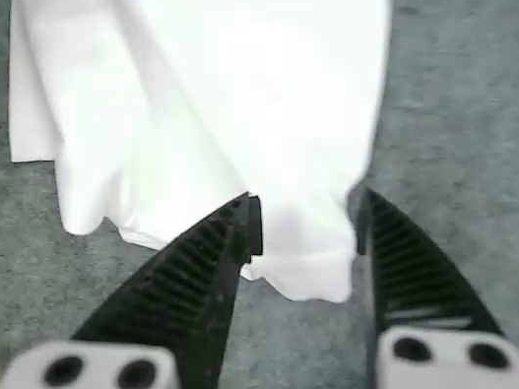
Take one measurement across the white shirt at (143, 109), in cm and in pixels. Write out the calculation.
Physical size ≈ 16.3 cm
Edge pixels: (9, 109), (378, 109)
Apparent size = 378 - 9 = 369 px
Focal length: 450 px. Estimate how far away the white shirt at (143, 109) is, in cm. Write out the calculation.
Depth = focal length × physical size / apparent size = 450 × 16.3 / 369 = 19.9 cm
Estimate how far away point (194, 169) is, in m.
0.21
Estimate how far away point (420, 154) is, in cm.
23.0
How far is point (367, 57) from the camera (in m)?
0.21
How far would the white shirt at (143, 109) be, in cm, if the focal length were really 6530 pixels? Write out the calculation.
Depth = focal length × physical size / apparent size = 6530 × 16.3 / 369 = 288.5 cm
